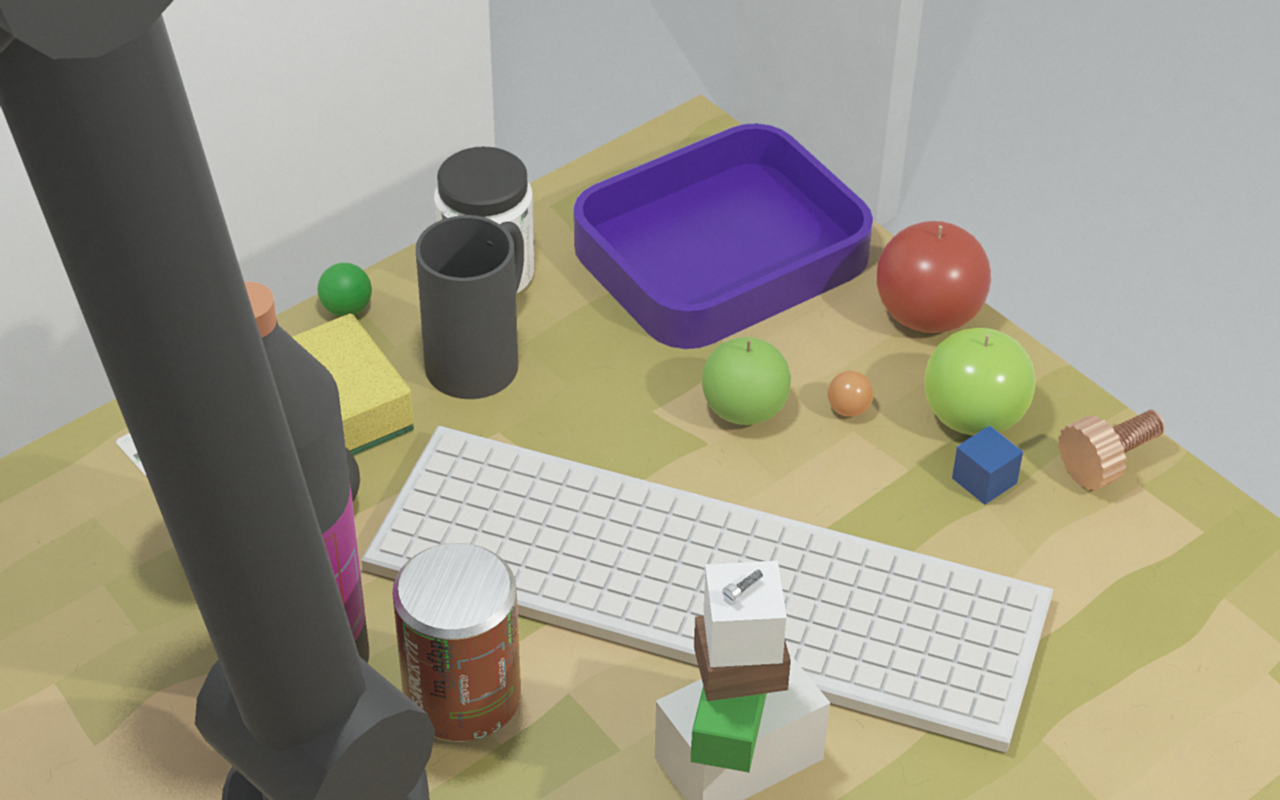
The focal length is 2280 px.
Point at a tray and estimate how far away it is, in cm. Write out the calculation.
Pixel: (721, 235)
Edge pixels: (604, 286), (839, 179)
Apparent span = √((839 - 604)² + (286 - 179)²) = 258 px
Real span ≈ 20.1 cm
Depth = focal length × real span / apparent span = 2280 × 20.1 / 258 = 177.6 cm
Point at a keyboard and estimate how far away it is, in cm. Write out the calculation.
Pixel: (656, 554)
Edge pixels: (400, 492), (1029, 670)
Apparent span = √((1029 - 400)² + (670 - 492)²) = 654 px
Real span ≈ 43.2 cm
Depth = focal length × real span / apparent span = 2280 × 43.2 / 654 = 150.6 cm
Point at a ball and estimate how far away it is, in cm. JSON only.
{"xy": [850, 393], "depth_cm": 158.5}
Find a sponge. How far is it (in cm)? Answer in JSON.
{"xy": [361, 383], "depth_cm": 156.8}
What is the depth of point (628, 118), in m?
3.26
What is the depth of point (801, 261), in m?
1.67
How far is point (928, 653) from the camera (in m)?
1.44
